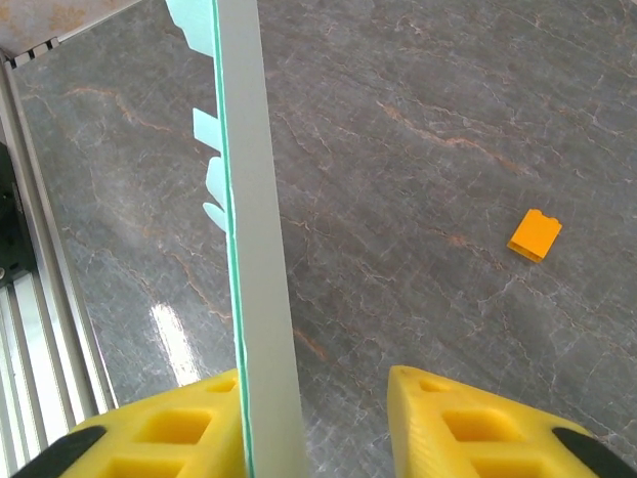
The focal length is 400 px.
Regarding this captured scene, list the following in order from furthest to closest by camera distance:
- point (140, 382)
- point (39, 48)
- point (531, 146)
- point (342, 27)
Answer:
point (39, 48) → point (342, 27) → point (531, 146) → point (140, 382)

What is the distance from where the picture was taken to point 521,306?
0.355 meters

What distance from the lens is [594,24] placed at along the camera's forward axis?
17.67 inches

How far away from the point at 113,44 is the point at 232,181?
2.015 feet

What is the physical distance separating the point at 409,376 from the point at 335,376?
0.951ft

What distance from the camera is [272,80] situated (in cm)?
49.2

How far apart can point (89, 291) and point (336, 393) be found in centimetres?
28.0

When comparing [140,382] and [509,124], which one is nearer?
[140,382]

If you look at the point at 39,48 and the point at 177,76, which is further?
the point at 39,48

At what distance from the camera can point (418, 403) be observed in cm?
7.3

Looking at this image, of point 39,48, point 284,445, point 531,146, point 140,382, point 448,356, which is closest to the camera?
point 284,445

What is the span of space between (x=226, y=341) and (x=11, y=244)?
0.279 metres

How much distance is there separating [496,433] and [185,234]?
1.323 feet

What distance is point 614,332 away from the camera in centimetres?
33.6

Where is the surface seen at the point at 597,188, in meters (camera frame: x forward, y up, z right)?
(0.381, 0.049, 0.272)

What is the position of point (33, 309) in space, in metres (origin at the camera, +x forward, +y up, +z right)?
(0.430, -0.075, -0.305)

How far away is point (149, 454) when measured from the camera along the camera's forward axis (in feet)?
0.196

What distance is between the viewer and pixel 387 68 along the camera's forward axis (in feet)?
1.545

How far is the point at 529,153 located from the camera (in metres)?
0.405

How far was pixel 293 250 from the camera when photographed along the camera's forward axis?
16.05 inches

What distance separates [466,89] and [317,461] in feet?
1.335

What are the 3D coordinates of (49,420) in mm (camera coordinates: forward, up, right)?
(383, -172, -255)

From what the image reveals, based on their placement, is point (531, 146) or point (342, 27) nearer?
point (531, 146)
